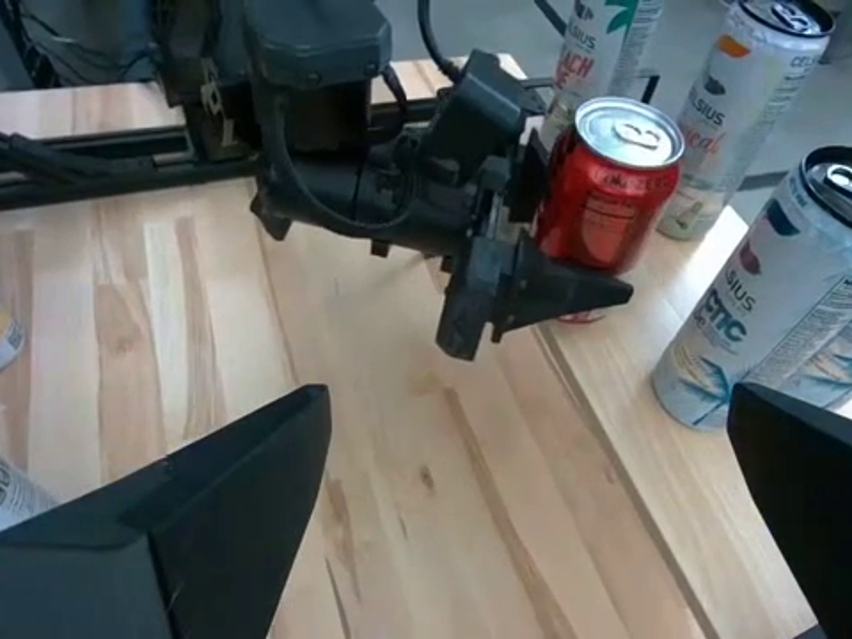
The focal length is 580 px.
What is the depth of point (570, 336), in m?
0.354
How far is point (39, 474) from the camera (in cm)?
39.5
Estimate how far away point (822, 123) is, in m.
2.458
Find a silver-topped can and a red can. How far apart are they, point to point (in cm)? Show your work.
Silver-topped can: at (840, 233), depth ~ 20.8 cm
Red can: at (616, 157), depth ~ 26.4 cm
Difference across the image ~ 8.1 cm
Depth difference = 26.4 - 20.8 = 5.6 cm
Distance = sqrt(difference across the image**2 + depth difference**2) = sqrt(8.1**2 + 5.6**2) = 9.8 cm
